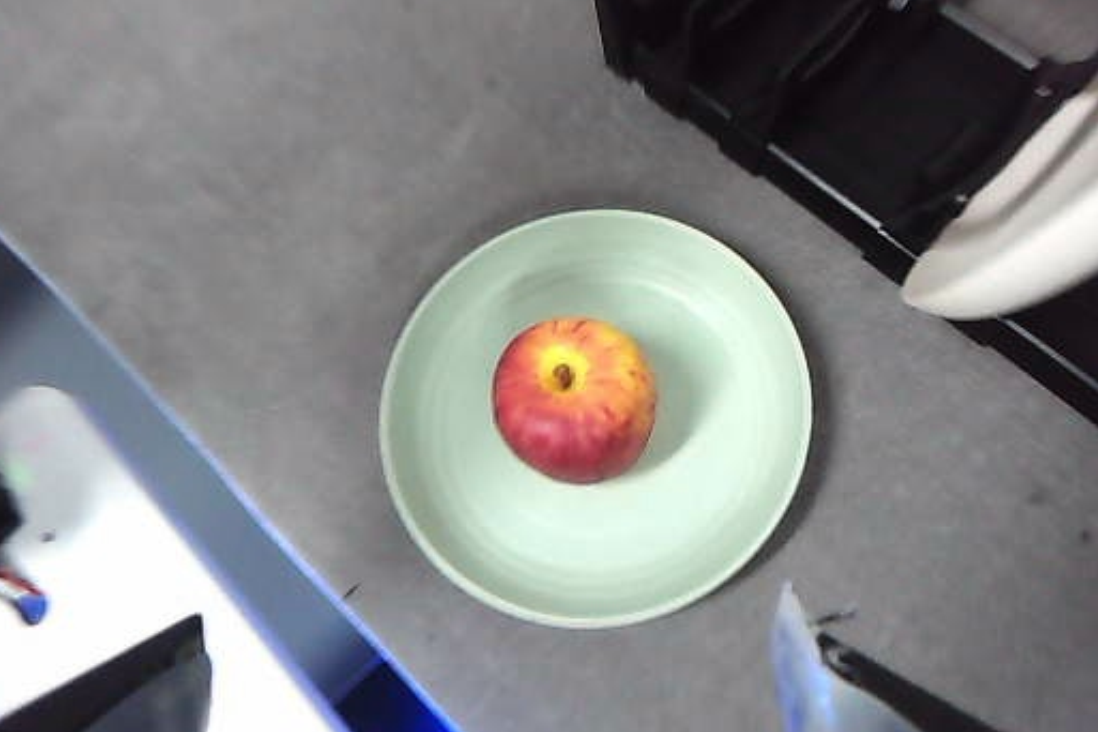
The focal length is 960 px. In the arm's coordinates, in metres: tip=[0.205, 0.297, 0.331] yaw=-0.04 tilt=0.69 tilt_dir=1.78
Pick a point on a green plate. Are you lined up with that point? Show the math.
Green plate: pixel (628, 549)
Where the gripper would land if lowered straight down: (630, 716)
Offset right in the image: about 0.002 m
Offset up in the image: about 0.073 m
Image right, in the arm's axes = (cos(yaw), sin(yaw)) = (cos(-0.04), sin(-0.04)) = (0.999, -0.040)
Image up, in the arm's axes = (-sin(yaw), cos(yaw)) = (0.040, 0.999)
Move = offset right * image right + offset up * image up = 0.002 * (0.999, -0.040) + 0.073 * (0.040, 0.999) = (0.005, 0.073) m
Goal = tip + move = (0.205, 0.297) + (0.005, 0.073) = (0.210, 0.370) m
Length of the move = sqrt(0.005^2 + 0.073^2) = 0.073 m
Lined up (within 0.02 m)? 0.073 >= 0.02, so no
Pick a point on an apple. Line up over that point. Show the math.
Apple: pixel (572, 377)
Where the gripper would land if lowered straight down: (630, 716)
Offset right in the image: about -0.016 m
Offset up in the image: about 0.133 m
Image right, in the arm's axes = (cos(yaw), sin(yaw)) = (cos(-0.04), sin(-0.04)) = (0.999, -0.040)
Image up, in the arm's axes = (-sin(yaw), cos(yaw)) = (0.040, 0.999)
Move = offset right * image right + offset up * image up = -0.016 * (0.999, -0.040) + 0.133 * (0.040, 0.999) = (-0.011, 0.134) m
Goal = tip + move = (0.205, 0.297) + (-0.011, 0.134) = (0.194, 0.431) m
Length of the move = sqrt((-0.011)^2 + 0.134^2) = 0.134 m
Lined up already (within 0.02 m)? 0.134 >= 0.02, so no
